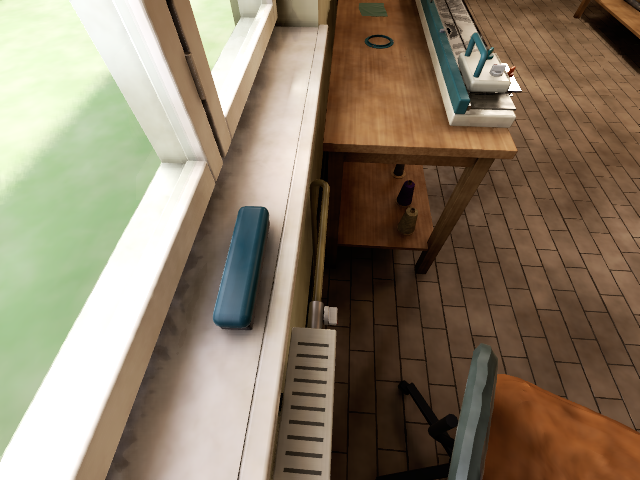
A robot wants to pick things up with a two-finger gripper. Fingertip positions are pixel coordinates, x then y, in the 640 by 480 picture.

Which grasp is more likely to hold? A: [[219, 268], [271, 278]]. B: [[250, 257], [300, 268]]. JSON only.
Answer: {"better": "A", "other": "finger_hits_object"}

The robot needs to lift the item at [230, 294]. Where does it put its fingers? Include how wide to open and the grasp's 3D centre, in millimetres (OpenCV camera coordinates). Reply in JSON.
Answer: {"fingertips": [[222, 262], [271, 268]], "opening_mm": 83, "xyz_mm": [-121, 43, 500]}

